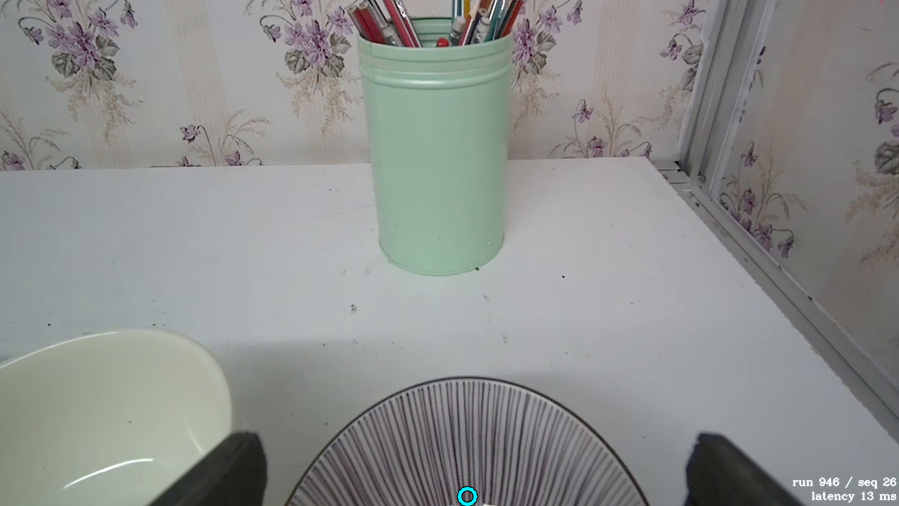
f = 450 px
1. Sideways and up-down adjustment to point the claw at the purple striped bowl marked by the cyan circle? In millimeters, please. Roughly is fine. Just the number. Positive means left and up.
[1, -84]
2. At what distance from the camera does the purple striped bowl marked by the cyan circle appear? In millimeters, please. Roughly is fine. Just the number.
172
